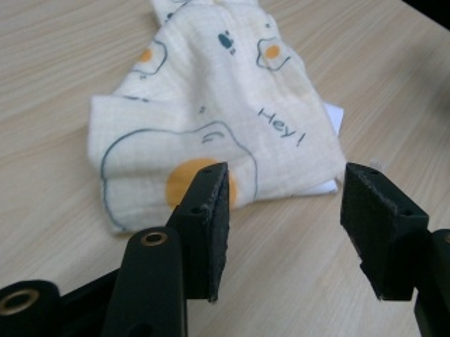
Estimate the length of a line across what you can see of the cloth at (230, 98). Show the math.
Real size ≈ 13.2 cm
Opposite edges: (89, 126), (310, 83)
Size in the image = √((310 - 89)² + (126 - 83)²) = 225 px
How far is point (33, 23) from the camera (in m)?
0.206
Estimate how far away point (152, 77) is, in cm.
18.3
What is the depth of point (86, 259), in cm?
14.0
